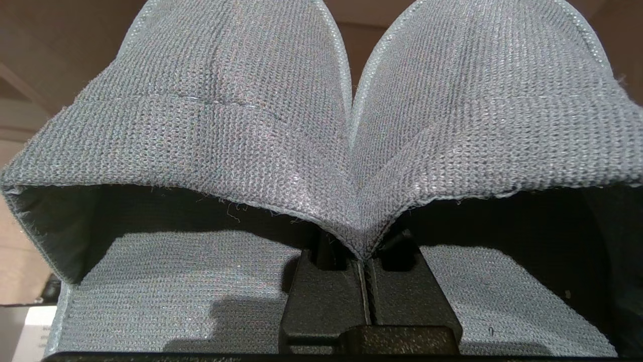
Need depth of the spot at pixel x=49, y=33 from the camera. 61.7 cm
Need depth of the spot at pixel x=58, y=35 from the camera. 63.5 cm
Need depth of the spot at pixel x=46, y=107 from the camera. 62.8 cm
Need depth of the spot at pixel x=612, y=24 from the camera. 74.7 cm
